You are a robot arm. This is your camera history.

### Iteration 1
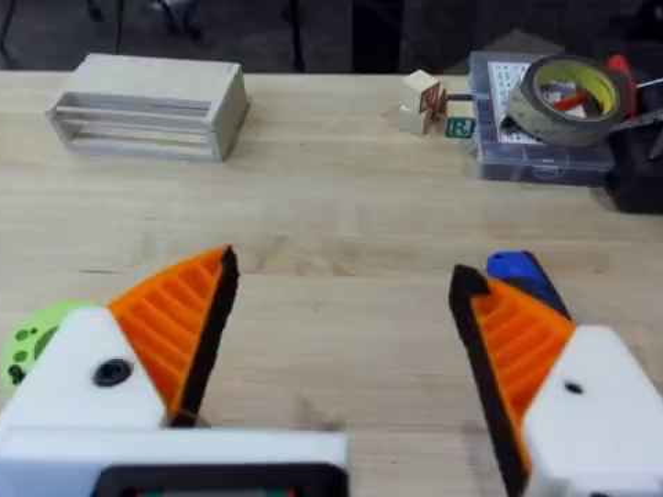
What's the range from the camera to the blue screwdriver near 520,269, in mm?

413

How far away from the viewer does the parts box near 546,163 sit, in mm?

494


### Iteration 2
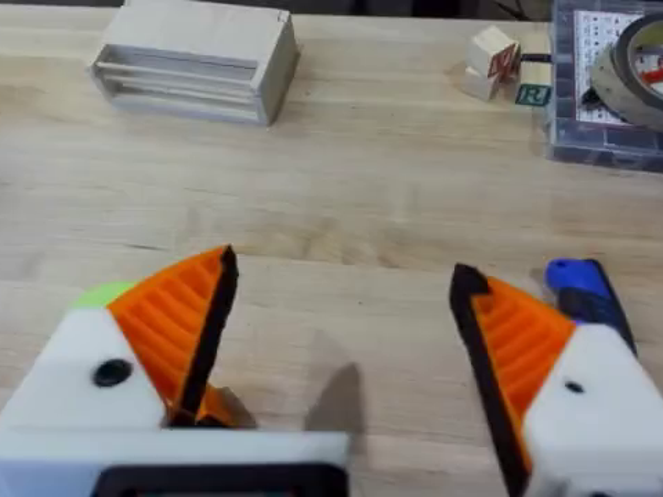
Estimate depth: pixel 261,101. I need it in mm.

483

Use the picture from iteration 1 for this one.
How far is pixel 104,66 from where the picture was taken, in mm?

576

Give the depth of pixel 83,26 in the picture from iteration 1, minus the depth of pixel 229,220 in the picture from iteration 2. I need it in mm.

1951

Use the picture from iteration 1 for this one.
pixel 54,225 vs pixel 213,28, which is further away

pixel 213,28

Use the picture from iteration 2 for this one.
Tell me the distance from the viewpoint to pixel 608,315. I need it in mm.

368

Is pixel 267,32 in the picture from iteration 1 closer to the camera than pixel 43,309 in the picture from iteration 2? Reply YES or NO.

NO

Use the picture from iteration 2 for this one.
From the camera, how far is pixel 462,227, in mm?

449

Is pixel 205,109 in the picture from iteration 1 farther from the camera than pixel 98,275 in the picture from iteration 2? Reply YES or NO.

YES

